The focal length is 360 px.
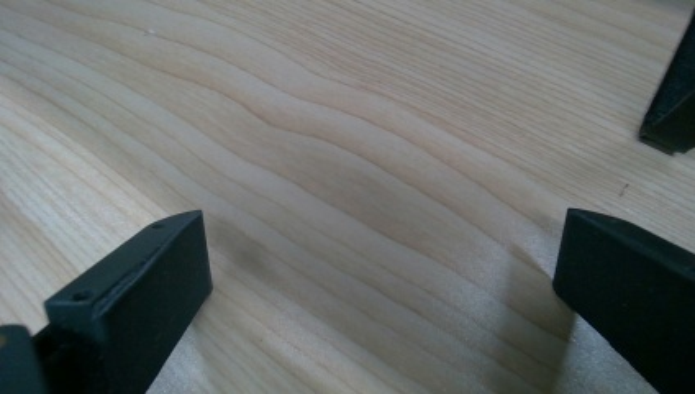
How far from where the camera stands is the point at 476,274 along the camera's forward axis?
0.080 metres

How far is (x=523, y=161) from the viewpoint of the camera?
9.5 cm

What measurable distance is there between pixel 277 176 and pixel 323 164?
0.040 feet

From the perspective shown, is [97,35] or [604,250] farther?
[97,35]

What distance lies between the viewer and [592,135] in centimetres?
9.9

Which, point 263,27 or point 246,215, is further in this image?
point 263,27

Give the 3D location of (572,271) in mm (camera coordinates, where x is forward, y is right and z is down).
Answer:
(69, 44, 15)

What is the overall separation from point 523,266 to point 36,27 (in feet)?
0.528

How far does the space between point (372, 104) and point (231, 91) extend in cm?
4.1

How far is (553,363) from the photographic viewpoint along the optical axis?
72 mm

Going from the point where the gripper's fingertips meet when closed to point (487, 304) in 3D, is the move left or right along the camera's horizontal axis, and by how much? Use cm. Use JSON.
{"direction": "right", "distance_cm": 2.2}

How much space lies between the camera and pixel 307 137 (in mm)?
96

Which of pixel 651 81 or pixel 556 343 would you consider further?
pixel 651 81

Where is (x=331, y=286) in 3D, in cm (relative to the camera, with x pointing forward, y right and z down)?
(7.8, -0.3, 2.0)

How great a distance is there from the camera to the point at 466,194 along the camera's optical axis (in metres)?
0.089

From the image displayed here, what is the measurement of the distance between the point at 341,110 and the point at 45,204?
7.8 centimetres

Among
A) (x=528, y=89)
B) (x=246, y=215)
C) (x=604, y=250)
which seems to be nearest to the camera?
(x=604, y=250)

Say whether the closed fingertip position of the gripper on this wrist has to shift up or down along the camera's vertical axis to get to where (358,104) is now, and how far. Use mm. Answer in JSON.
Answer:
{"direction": "up", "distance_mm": 33}

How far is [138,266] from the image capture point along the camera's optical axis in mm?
54

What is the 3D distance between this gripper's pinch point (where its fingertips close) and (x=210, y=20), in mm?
85

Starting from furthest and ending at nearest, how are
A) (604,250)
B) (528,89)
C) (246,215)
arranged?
(528,89)
(246,215)
(604,250)

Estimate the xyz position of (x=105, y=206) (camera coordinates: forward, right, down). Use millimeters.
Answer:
(86, -58, 2)

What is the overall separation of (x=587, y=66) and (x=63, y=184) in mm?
153

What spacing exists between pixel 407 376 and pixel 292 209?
0.044 metres

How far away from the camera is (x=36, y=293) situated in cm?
7.6

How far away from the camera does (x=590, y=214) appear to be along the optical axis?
69mm

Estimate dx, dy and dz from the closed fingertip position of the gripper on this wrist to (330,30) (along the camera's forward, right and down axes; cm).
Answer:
(0.4, -1.4, -6.1)
